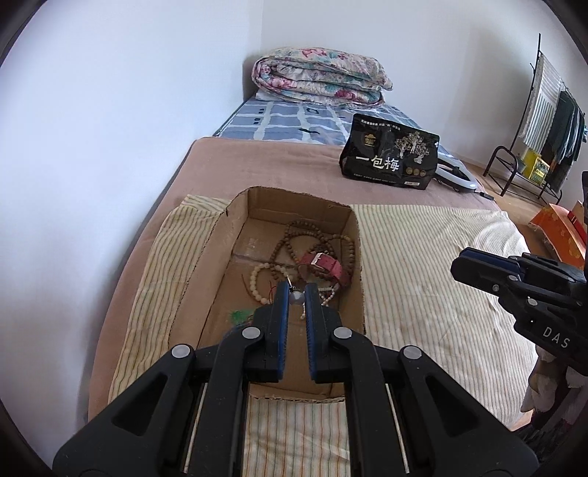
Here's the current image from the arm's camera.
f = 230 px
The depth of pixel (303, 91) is 100.5 centimetres.
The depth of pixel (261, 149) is 56.0 centimetres.
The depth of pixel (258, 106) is 95.5 centimetres.
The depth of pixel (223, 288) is 27.2 centimetres.
